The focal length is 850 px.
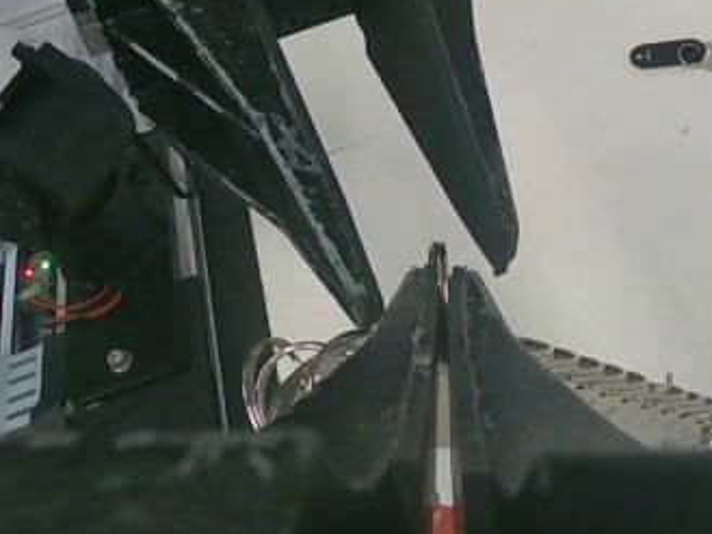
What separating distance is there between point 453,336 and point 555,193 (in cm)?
39.6

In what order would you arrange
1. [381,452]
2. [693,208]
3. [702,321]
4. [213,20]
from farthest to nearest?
[693,208]
[702,321]
[213,20]
[381,452]

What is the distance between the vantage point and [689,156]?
1.565 feet

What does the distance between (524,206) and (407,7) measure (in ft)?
1.157

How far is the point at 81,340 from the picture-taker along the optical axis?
51.6 centimetres

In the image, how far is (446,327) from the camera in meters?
0.120

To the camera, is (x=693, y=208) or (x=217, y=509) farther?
(x=693, y=208)

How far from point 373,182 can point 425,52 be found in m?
0.384

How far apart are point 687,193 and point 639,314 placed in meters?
0.084

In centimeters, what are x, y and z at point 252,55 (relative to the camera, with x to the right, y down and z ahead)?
(-1.7, -3.5, 14.0)

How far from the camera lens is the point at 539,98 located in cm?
53.6

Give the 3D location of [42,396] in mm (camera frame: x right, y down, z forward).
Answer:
(-175, 72, 506)

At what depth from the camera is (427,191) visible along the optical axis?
0.519 m

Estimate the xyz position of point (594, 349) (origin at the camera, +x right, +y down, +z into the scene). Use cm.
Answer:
(12.3, 4.2, 42.9)

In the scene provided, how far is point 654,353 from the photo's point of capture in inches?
16.44

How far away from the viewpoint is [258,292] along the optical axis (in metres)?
0.513

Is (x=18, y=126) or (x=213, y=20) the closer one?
(x=213, y=20)

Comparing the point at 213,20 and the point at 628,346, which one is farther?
the point at 628,346

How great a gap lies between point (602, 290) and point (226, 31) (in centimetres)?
34.8

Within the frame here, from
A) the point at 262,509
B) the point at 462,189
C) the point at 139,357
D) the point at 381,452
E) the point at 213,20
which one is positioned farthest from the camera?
the point at 139,357

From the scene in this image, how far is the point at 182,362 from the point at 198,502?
0.465 metres

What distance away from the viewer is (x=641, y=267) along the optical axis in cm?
44.7

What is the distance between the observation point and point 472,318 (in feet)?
0.387
